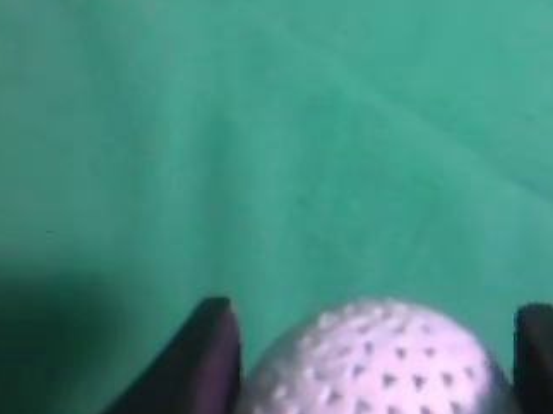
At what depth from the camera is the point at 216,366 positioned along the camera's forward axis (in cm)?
10.0

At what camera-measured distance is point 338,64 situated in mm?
251

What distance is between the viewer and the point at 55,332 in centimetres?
27.3

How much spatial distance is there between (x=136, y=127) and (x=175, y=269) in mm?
45

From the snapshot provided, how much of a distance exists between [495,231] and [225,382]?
158 mm

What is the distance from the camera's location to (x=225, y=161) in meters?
0.260

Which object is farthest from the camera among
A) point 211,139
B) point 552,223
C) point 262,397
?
point 211,139

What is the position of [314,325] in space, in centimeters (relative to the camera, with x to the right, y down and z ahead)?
(0.5, 1.6, 11.4)

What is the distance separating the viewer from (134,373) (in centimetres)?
26.9

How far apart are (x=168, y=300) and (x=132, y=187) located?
0.036 metres

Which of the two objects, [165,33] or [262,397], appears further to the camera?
[165,33]

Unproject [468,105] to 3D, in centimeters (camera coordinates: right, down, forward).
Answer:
(5.7, -3.0, 24.3)

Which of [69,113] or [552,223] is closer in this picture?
[552,223]

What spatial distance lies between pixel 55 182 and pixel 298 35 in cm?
8.8

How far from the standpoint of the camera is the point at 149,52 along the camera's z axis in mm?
264

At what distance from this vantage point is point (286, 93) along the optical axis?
0.837 ft

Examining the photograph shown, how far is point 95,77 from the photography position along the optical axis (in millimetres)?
268

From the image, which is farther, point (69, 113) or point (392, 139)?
point (69, 113)

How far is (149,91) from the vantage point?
26.4cm

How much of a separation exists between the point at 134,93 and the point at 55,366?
0.087 meters

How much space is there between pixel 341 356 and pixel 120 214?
0.558 ft

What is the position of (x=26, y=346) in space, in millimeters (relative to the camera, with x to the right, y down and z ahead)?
(-75, 42, 275)

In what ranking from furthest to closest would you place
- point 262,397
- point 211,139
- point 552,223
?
1. point 211,139
2. point 552,223
3. point 262,397
